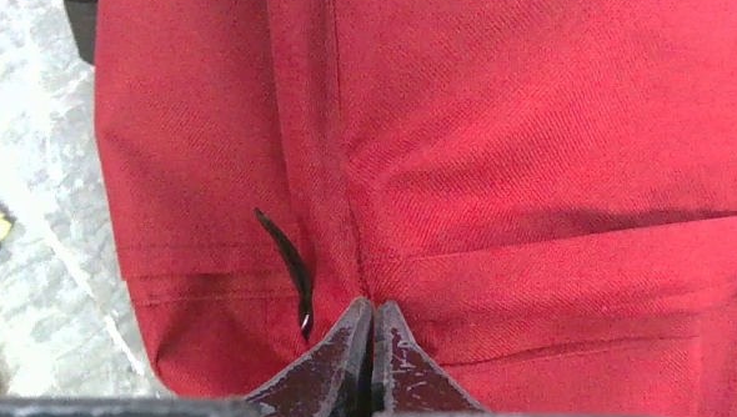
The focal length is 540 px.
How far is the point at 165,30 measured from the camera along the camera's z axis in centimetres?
20.3

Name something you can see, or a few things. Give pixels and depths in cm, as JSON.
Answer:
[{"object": "red fabric", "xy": [570, 104], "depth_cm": 16.7}]

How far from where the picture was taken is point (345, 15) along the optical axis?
6.72 inches

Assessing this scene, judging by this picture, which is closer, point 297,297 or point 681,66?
point 681,66

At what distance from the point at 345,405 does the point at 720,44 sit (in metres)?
0.18

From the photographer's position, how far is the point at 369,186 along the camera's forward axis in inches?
6.67

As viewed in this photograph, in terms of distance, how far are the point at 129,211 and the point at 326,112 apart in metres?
0.08

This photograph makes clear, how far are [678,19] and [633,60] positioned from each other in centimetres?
2.2

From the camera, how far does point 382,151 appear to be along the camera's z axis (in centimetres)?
16.9

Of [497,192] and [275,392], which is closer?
[275,392]

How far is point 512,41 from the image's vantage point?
16.3 cm

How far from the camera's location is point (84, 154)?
0.24 m

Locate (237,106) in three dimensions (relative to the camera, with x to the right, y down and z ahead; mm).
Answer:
(-48, -38, 207)

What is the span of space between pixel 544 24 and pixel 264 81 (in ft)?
0.33

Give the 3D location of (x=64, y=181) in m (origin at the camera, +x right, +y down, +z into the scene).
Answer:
(-0.131, -0.011, 0.241)

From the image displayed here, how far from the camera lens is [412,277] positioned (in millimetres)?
168

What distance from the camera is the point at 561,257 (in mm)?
172
